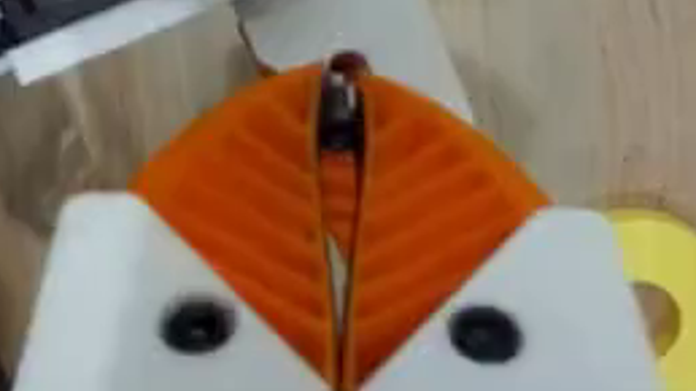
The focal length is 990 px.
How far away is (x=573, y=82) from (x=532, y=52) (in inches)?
0.82

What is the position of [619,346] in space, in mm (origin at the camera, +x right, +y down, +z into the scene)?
(38, 21, 142)

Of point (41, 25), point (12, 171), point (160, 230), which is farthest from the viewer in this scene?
point (12, 171)

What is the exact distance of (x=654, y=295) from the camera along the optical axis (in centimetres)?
42.3

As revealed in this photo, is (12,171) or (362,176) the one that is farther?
(12,171)

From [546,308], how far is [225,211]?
54mm

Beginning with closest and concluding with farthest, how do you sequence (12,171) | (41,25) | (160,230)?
(160,230) < (41,25) < (12,171)

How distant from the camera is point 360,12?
0.713 ft

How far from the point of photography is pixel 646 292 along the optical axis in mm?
424

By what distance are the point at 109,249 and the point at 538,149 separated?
0.283 meters

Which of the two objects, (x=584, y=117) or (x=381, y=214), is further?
(x=584, y=117)

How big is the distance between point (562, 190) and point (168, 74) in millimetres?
169

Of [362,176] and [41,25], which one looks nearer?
[362,176]

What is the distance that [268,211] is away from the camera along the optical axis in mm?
168

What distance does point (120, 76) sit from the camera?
39.4 cm

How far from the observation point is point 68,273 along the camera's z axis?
147 mm

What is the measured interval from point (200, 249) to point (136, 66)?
24.9 centimetres

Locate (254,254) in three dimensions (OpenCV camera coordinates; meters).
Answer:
(-0.015, 0.009, 0.160)

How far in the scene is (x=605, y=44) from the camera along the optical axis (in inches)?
15.65

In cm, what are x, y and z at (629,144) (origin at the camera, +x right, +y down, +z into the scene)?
(11.5, -2.2, 40.9)

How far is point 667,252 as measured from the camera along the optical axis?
40.7 centimetres

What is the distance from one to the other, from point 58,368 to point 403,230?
0.061 meters

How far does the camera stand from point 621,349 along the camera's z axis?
14.2cm
